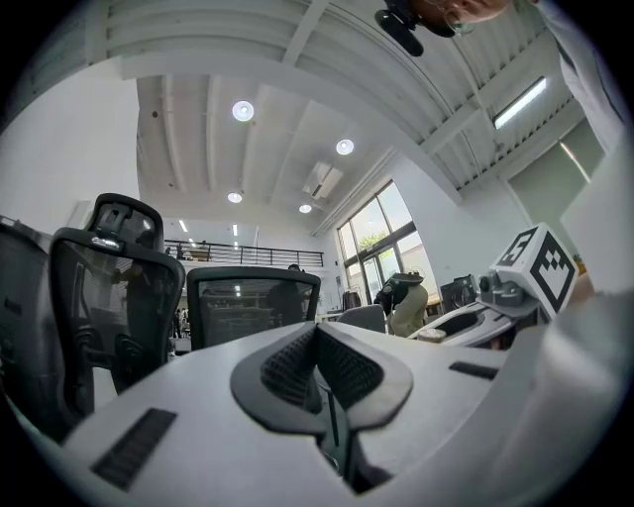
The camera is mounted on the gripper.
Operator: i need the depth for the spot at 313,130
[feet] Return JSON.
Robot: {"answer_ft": 12.3}
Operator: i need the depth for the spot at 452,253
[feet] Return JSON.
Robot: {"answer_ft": 8.8}
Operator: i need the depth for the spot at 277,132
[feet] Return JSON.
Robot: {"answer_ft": 12.1}
